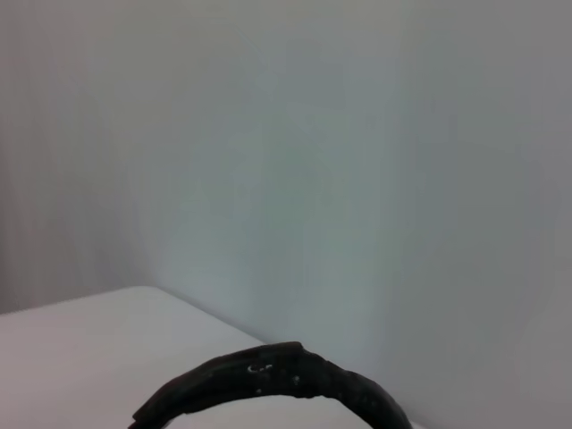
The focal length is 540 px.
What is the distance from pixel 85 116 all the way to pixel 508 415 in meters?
0.71

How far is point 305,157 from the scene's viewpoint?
52.4 centimetres

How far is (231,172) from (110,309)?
0.801ft

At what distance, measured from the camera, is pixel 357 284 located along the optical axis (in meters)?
0.50

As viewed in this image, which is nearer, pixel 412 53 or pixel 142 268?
pixel 412 53

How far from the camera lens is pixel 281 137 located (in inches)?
21.30

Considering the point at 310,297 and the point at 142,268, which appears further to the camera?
the point at 142,268

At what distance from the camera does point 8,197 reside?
1.16 meters

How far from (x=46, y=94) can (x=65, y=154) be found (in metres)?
0.11

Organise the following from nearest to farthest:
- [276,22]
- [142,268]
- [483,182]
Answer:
[483,182], [276,22], [142,268]

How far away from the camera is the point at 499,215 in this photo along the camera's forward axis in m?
0.40

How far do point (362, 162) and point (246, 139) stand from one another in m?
0.16

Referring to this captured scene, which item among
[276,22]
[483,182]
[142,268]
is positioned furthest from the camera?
[142,268]

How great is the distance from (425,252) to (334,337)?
0.473 ft

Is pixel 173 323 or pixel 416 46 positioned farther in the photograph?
pixel 173 323

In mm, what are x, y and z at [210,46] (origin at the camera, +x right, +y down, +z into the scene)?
(-89, -186, 596)

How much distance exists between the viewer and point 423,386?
468 millimetres

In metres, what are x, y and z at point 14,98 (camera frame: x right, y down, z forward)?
(-0.520, -0.220, 1.025)

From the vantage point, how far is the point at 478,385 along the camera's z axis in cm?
43.0

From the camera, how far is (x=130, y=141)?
0.76 meters

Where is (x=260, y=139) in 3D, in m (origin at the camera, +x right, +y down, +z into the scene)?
(-0.033, -0.079, 0.565)

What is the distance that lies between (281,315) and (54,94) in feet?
1.92

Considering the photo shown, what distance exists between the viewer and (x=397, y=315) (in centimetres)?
47.6
